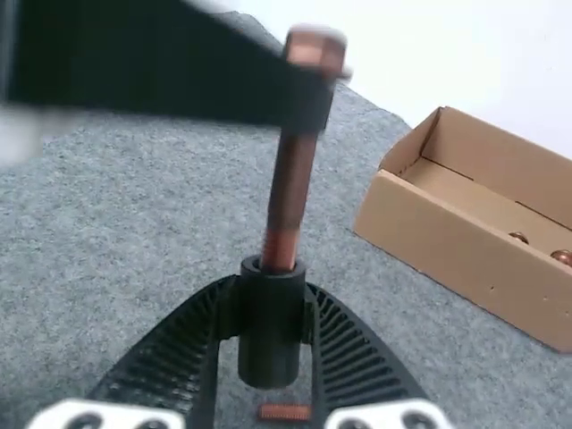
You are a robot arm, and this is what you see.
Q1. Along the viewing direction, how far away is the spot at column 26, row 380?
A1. 21.3 cm

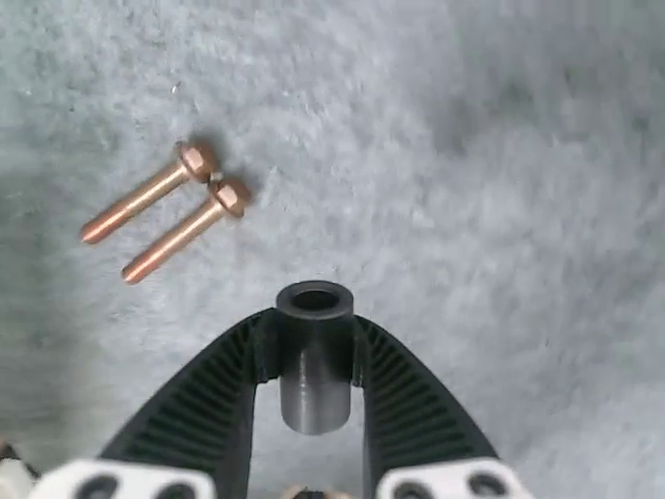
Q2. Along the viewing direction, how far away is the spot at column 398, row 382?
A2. 10.2 cm

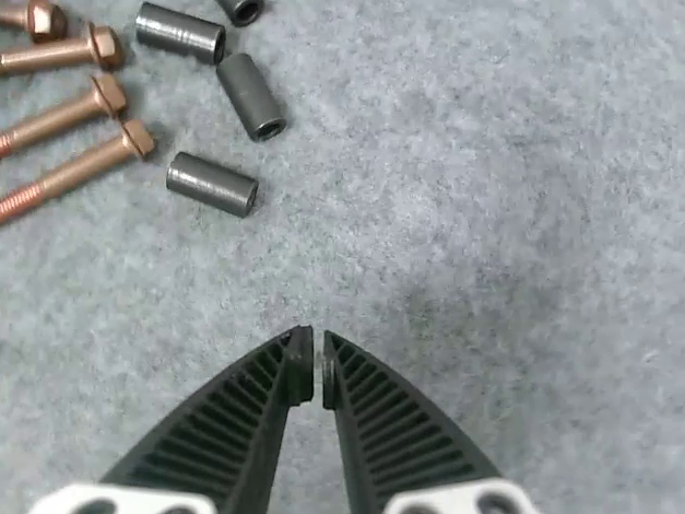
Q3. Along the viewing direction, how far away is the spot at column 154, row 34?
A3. 20.9 cm

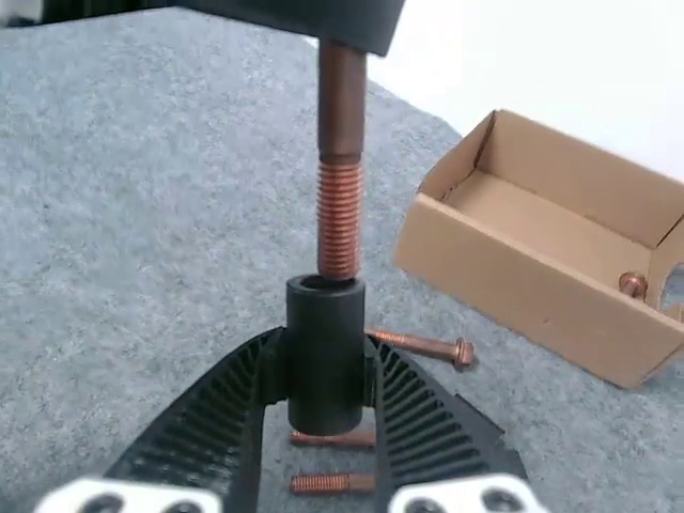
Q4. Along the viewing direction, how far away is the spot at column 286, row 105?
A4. 51.7 cm

